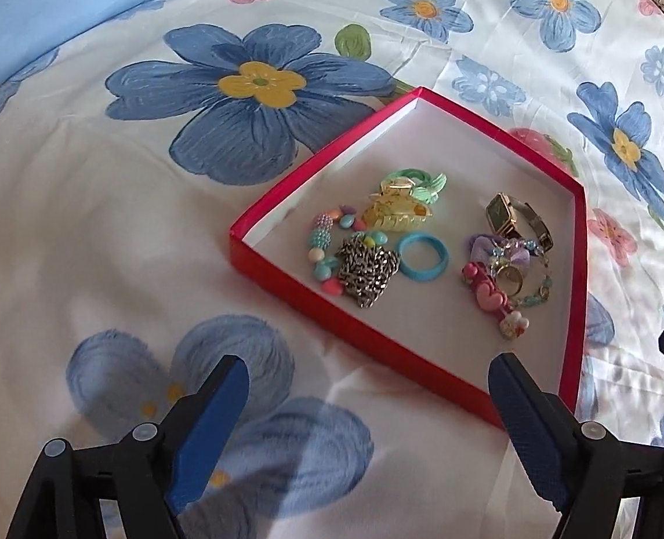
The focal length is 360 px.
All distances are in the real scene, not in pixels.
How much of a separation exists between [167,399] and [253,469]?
5.1cm

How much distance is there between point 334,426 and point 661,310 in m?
0.39

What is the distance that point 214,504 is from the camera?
0.11 m

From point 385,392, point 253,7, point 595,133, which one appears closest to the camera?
point 385,392

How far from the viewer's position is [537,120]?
409 millimetres

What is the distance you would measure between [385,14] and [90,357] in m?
0.53

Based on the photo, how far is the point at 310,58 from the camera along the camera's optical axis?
34.2cm

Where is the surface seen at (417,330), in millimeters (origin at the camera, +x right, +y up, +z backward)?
(49, -35, -201)

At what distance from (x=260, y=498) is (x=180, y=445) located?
0.06 m

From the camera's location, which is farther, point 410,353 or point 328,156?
point 328,156

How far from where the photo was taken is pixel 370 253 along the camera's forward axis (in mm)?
216

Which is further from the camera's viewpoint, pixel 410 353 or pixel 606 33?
pixel 606 33

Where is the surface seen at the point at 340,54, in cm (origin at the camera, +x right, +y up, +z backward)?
(0.4, 25.1, -36.5)

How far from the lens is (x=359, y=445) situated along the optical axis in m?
0.12

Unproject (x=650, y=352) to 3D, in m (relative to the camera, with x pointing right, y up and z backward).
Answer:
(0.292, -0.081, -0.226)

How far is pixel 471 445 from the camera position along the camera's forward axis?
145 mm

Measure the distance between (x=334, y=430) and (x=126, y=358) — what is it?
0.332ft

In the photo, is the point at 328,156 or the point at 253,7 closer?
the point at 328,156

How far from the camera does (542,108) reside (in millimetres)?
419

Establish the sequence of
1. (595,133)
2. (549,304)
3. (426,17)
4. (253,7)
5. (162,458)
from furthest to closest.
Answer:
(595,133), (426,17), (253,7), (549,304), (162,458)

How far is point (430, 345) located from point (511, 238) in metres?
0.12

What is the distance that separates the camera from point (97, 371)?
0.14 meters

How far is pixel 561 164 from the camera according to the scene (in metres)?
0.36
